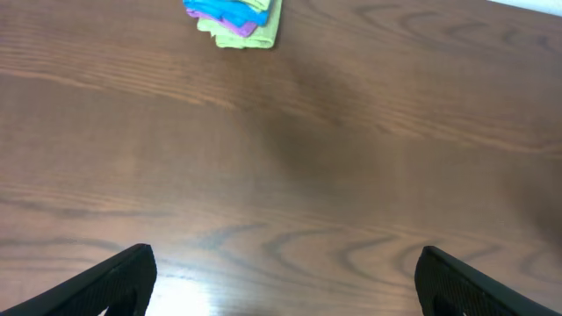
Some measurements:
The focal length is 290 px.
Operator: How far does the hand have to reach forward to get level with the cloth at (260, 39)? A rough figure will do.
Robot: 43 cm.
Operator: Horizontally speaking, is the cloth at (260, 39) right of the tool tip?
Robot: No.
